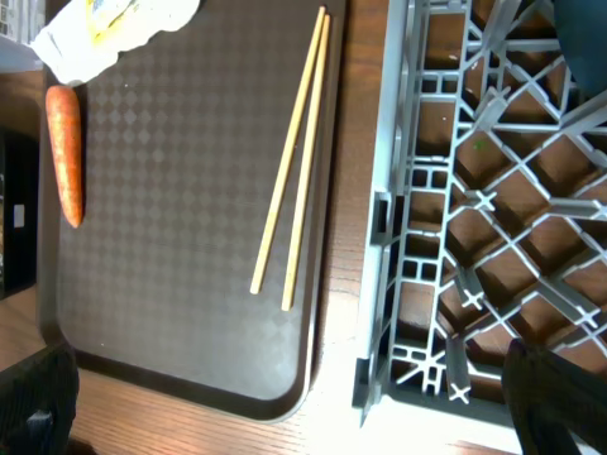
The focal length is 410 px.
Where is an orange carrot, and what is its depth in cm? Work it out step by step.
Pixel: (61, 96)
Edge pixels: (60, 87), (74, 226)
Apparent span = sqrt((74 - 60)^2 + (226 - 87)^2) = 140 px
Physical span ≈ 13.5 cm
Distance from the camera = focal length * physical span / apparent span = 410 * 13.5 / 140 = 39.5 cm
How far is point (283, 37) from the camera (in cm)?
33.5
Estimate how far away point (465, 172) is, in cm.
30.0
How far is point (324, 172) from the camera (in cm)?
32.3
